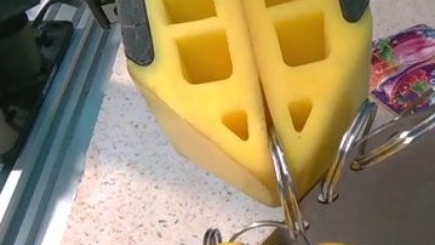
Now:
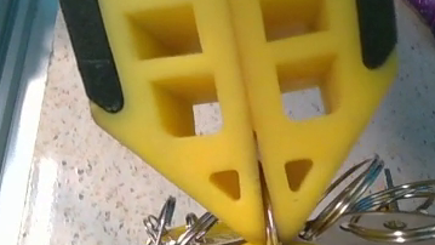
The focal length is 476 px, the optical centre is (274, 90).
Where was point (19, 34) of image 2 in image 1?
[55, 157]
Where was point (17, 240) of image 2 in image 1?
out of view
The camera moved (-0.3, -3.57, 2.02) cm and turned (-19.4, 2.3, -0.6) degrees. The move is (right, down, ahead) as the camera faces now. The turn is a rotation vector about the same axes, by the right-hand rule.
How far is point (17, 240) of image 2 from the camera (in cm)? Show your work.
Same point in image 1: out of view, so can't triangulate
Estimated depth ≈ 27.8 cm
